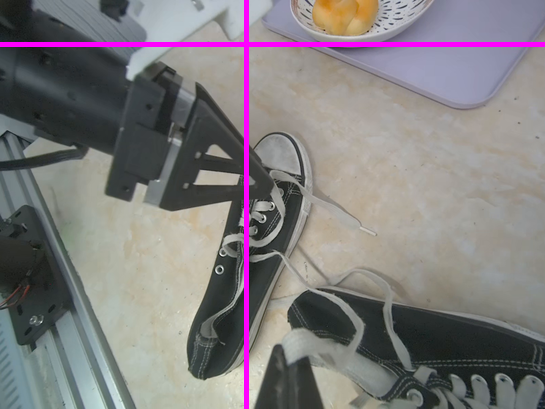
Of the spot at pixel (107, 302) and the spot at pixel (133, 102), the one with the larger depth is the spot at pixel (107, 302).
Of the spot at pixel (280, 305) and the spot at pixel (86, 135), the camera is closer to the spot at pixel (86, 135).
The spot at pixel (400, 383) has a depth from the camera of 147 millimetres.
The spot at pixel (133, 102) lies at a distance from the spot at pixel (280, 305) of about 199 millimetres.
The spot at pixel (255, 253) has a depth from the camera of 239 millimetres.
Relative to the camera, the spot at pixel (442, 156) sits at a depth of 243 millimetres.
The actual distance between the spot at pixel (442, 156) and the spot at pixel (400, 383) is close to 216 millimetres.
